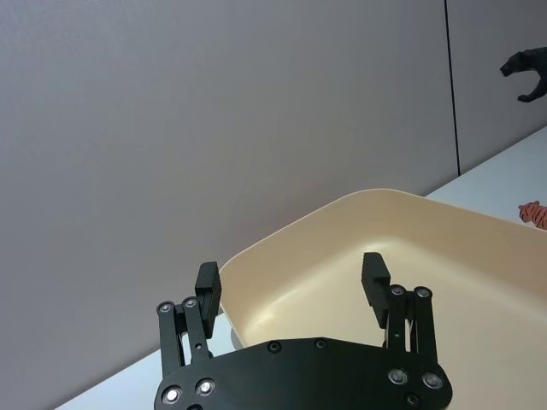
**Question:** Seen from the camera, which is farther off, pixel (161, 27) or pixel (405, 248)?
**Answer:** pixel (405, 248)

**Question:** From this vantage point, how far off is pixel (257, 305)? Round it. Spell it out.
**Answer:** thirty-nine centimetres

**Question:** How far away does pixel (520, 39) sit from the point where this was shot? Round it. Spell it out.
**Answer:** fifty-six centimetres

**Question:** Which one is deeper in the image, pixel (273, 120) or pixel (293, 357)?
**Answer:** pixel (273, 120)

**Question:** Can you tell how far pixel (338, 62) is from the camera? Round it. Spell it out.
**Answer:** forty-one centimetres

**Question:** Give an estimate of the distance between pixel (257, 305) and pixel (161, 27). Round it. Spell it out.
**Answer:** thirty centimetres

